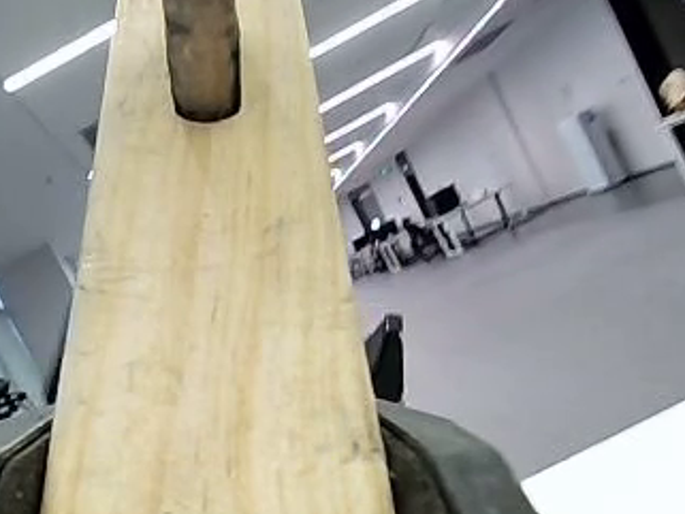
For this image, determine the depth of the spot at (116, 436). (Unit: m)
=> 0.072 m
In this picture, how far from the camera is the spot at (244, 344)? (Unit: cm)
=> 8.2 cm
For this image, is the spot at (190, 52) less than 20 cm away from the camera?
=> yep
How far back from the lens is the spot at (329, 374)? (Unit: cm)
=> 8.0 cm
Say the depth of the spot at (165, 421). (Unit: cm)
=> 7.4 cm
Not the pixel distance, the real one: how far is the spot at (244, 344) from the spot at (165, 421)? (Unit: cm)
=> 1.5 cm
